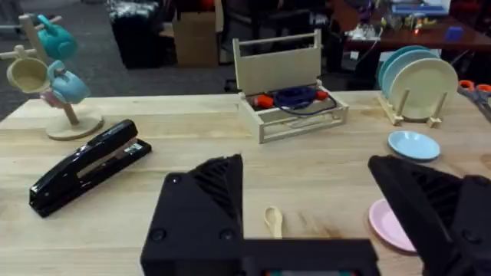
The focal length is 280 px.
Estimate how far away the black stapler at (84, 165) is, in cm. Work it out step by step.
True size ≈ 6.0 cm
Opposite edges: (75, 151), (96, 185)
Size in pixels = √((96 − 75)² + (185 − 151)²) = 40 px
Depth = focal length × true size / size in pixels = 280 × 6.0 / 40 = 42.0 cm
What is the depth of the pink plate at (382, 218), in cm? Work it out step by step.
True size ≈ 6.2 cm
Opposite edges: (373, 204), (400, 248)
Size in pixels = √((400 − 373)² + (248 − 204)²) = 52 px
Depth = focal length × true size / size in pixels = 280 × 6.2 / 52 = 33.4 cm
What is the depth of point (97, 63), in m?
3.31
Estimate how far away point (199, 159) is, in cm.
47.3
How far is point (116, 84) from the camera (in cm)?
280.6
